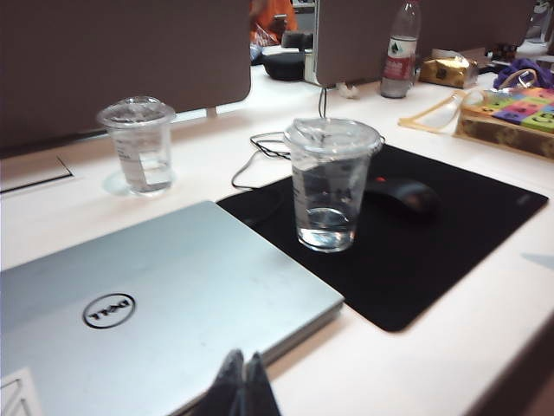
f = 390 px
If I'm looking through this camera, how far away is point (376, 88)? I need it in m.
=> 1.091m
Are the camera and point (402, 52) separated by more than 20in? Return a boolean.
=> True
